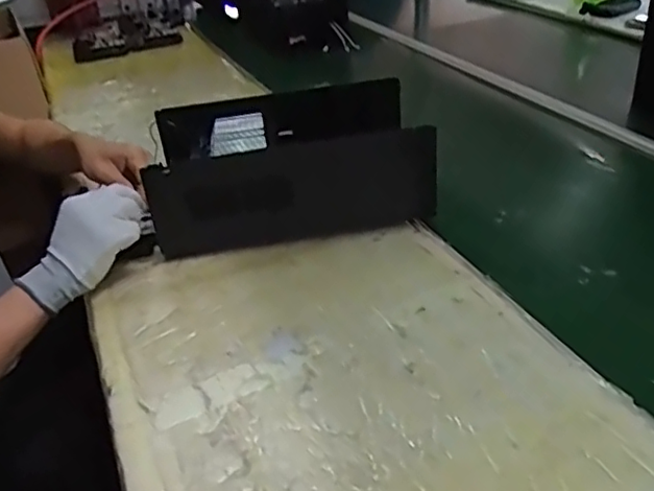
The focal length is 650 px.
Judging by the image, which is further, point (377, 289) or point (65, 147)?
point (65, 147)

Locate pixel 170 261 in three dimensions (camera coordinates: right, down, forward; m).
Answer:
(-0.198, 0.020, 0.827)

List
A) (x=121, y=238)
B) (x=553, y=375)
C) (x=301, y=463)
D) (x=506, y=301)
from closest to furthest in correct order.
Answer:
1. (x=301, y=463)
2. (x=553, y=375)
3. (x=506, y=301)
4. (x=121, y=238)

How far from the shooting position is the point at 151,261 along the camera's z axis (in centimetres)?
84.3

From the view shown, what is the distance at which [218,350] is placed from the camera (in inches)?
26.32

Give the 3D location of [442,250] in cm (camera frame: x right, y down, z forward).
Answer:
(14.2, 0.6, 79.6)

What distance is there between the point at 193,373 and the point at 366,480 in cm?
21.3

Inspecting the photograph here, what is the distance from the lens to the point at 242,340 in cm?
68.5

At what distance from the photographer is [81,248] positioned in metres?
0.763

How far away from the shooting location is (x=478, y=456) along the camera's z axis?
0.532 metres

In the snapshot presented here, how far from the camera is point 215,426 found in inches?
22.87

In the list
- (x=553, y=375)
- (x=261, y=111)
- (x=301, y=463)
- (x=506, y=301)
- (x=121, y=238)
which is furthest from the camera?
(x=261, y=111)

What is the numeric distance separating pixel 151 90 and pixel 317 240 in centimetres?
82.4

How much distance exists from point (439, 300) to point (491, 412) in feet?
0.551

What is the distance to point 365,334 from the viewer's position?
672 millimetres

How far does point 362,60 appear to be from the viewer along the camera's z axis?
1.739 m

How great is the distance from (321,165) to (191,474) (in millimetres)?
413

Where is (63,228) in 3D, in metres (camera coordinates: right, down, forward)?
(-0.305, -0.020, 0.753)

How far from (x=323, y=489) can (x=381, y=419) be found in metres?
0.091

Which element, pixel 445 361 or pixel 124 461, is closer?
pixel 124 461

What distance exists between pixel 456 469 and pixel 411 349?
0.504 feet

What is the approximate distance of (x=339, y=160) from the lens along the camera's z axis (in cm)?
81.8

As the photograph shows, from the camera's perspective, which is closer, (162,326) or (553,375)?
(553,375)
